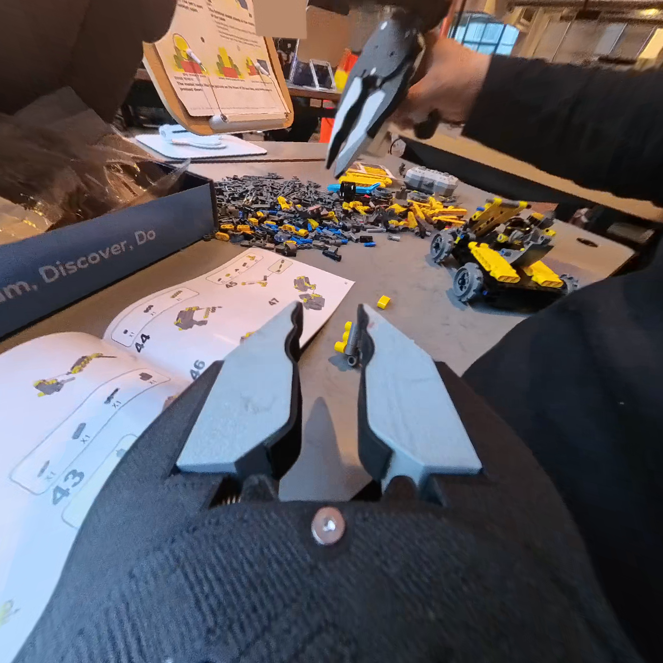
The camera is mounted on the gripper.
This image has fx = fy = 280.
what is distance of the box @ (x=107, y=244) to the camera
approx. 0.220m

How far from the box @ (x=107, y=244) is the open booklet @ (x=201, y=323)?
approx. 0.105m

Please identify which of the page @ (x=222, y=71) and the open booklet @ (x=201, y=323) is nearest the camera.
the open booklet

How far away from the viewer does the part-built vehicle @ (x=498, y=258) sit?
approx. 0.299m

